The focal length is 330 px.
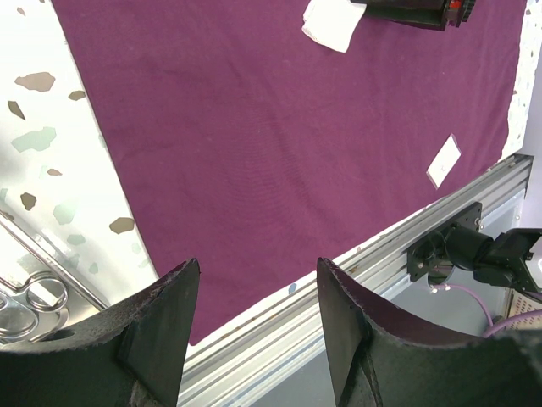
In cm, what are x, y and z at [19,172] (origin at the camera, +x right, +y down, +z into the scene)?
(-17.1, -2.2, 21.8)

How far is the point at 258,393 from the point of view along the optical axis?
1.401 feet

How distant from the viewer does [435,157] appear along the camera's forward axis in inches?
18.87

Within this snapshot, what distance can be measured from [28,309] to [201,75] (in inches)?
8.69

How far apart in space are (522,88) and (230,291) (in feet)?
2.006

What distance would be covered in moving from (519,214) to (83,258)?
0.851 metres

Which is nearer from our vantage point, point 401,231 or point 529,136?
point 401,231

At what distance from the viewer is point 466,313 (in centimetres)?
74.9

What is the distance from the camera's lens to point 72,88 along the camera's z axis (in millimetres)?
219

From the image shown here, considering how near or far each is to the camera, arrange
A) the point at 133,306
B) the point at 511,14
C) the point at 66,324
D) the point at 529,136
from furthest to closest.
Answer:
the point at 529,136
the point at 511,14
the point at 66,324
the point at 133,306

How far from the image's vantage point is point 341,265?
1.464 feet

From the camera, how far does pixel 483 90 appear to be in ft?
1.633

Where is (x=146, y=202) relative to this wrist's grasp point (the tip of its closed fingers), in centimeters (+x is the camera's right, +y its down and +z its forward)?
(-9.8, -2.8, 11.9)

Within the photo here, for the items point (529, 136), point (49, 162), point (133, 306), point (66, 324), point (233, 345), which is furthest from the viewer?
point (529, 136)

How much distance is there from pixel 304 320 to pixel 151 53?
1.158ft

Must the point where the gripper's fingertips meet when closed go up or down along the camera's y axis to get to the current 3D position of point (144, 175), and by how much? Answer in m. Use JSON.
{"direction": "up", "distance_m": 0.049}

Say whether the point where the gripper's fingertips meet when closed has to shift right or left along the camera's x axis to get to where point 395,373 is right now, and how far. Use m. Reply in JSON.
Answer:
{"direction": "right", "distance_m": 0.029}

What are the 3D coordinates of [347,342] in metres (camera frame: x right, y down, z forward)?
(0.020, 0.037, 0.091)

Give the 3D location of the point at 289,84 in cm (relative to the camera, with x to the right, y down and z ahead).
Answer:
(1.2, -11.4, 30.8)

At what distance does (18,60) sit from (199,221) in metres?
0.169

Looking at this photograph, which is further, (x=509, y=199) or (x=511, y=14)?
(x=509, y=199)

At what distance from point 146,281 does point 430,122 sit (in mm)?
404

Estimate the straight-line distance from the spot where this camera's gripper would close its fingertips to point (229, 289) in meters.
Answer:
0.208

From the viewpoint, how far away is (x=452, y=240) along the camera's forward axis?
0.544 meters

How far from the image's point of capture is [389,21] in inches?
13.86

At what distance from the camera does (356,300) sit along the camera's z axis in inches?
3.67

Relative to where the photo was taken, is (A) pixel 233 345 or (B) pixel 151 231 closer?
(B) pixel 151 231
